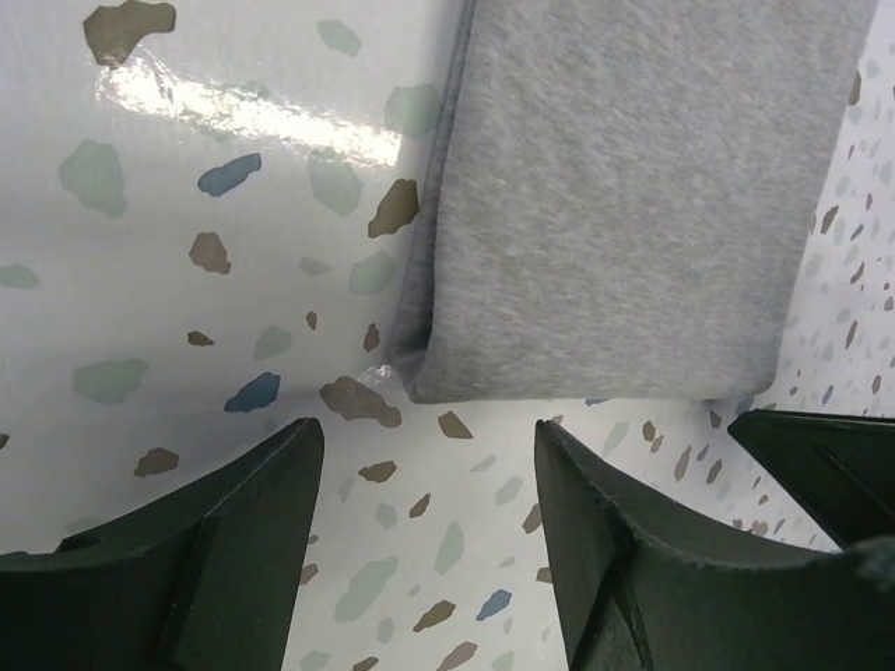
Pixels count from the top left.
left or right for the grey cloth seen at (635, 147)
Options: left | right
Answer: right
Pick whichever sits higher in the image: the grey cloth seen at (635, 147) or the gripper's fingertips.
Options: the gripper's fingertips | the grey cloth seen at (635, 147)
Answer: the grey cloth seen at (635, 147)
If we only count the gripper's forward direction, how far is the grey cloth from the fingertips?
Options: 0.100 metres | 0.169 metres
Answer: 0.100 metres
